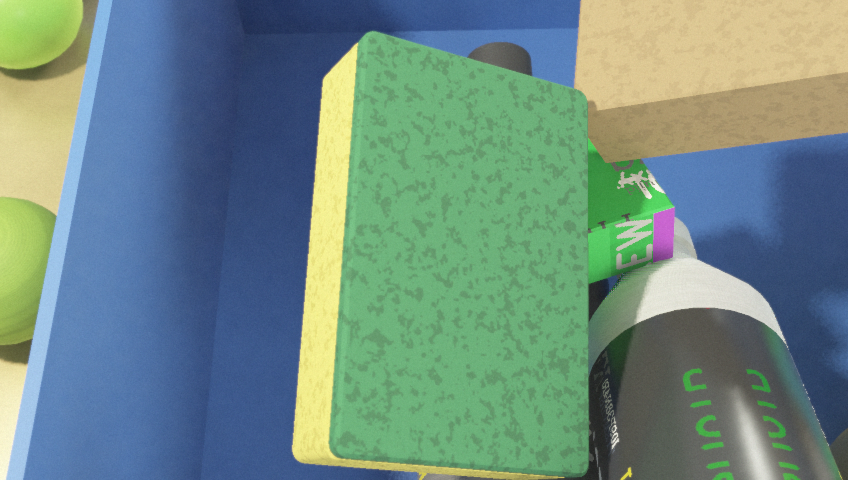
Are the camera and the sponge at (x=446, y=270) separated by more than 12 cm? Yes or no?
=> Yes.
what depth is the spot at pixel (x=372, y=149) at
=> I'd estimate 26 cm.
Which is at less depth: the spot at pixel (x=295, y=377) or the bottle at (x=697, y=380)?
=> Pretty sure it's the bottle at (x=697, y=380).
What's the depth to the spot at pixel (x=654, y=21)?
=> Roughly 30 cm from the viewpoint.
